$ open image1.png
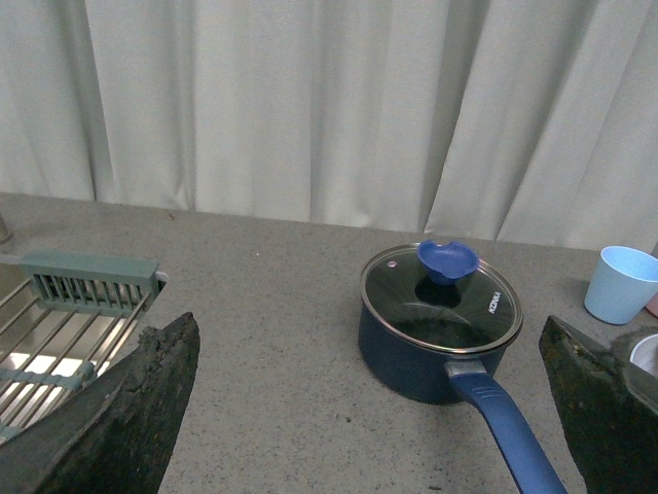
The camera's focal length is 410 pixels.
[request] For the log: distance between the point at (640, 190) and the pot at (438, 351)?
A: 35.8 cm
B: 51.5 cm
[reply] B
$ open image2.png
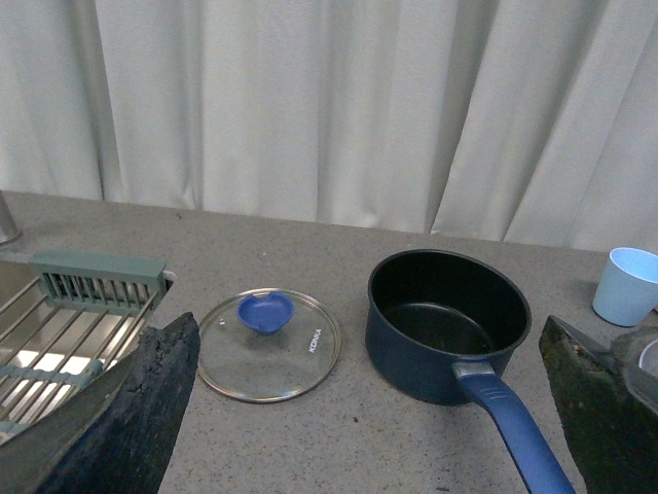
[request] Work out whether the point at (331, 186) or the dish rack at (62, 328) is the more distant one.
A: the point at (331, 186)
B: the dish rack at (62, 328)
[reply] A
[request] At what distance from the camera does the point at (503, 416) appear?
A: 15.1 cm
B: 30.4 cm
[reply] B
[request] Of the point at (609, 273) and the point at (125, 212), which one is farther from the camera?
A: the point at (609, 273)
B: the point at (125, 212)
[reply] B
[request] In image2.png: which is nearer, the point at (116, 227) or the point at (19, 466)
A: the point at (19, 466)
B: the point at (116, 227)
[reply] A
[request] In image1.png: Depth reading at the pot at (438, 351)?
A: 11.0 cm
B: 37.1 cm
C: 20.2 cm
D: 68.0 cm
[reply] B
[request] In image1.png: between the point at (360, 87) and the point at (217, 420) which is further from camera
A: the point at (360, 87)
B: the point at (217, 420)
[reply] A
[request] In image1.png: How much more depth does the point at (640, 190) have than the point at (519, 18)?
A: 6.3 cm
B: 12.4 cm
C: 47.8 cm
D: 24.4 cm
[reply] B
